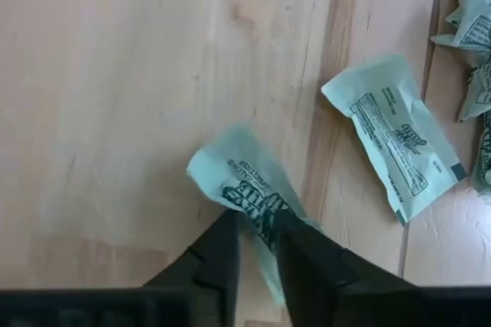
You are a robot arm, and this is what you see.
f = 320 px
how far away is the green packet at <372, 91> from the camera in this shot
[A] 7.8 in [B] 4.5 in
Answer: [B] 4.5 in
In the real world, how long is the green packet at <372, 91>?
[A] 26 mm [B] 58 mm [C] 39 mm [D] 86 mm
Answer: [B] 58 mm
